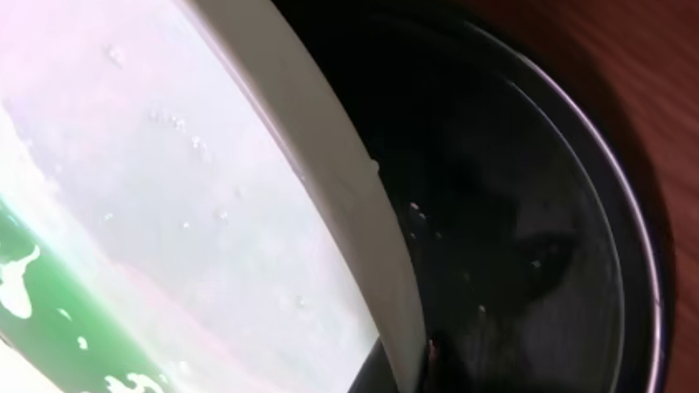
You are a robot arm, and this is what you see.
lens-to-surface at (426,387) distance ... 7.6 centimeters
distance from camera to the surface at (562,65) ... 25.0 centimeters
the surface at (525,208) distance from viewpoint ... 26.3 centimeters
